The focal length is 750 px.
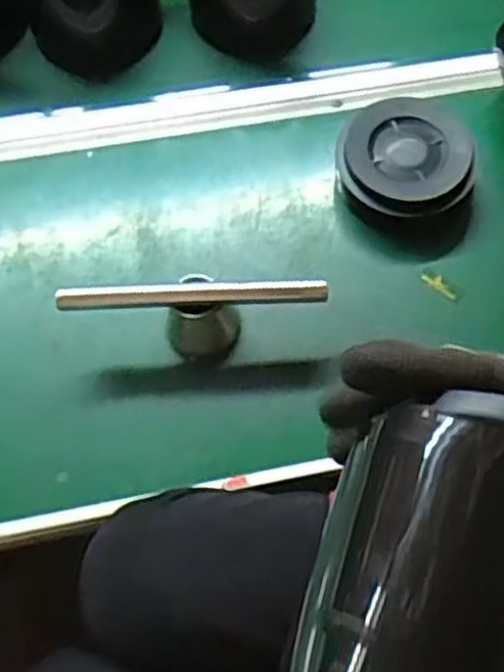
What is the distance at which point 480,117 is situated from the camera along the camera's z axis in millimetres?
682

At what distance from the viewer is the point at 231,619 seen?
0.505 meters

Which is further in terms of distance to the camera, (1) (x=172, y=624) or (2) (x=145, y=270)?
(2) (x=145, y=270)

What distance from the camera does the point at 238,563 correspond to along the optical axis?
0.527 metres

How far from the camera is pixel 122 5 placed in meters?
0.716

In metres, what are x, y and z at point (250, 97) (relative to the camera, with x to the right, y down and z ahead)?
(-0.001, -0.226, 0.703)

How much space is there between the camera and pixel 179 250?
0.648 metres

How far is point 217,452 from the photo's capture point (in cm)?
58.9

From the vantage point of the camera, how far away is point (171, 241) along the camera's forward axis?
25.72 inches

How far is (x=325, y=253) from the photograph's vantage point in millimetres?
647

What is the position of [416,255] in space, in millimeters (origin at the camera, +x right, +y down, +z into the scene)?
(145, -71, 649)

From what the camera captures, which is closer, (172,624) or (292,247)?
(172,624)

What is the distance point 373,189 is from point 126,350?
0.798ft

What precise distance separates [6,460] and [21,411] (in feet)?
0.126

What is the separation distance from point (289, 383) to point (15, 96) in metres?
0.405

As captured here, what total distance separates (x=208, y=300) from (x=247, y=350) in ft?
0.221

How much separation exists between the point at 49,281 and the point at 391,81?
0.373m

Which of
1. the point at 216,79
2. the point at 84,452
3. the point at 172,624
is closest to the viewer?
the point at 172,624

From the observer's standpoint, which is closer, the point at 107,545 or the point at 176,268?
the point at 107,545

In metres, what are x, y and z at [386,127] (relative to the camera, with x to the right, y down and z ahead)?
(0.119, -0.185, 0.646)

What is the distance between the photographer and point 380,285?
63.8cm

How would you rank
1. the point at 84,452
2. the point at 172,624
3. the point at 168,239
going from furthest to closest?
the point at 168,239, the point at 84,452, the point at 172,624

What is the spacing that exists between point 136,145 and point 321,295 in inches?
10.26
